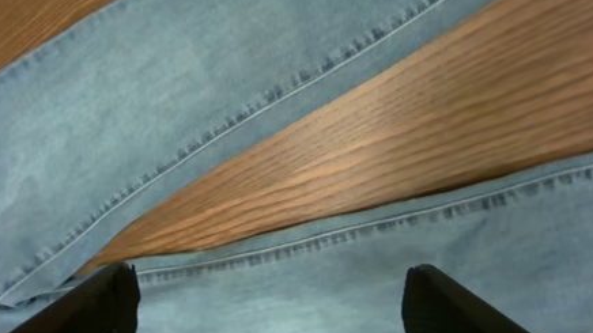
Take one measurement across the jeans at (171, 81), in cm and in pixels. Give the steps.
Real size ≈ 17.4 cm
Opposite edges: (117, 0), (224, 159)
Apparent size = sqrt((224 - 117)^2 + (159 - 0)^2) = 192 px
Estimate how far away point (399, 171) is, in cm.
35.0
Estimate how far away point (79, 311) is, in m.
0.069
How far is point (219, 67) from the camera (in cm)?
38.1
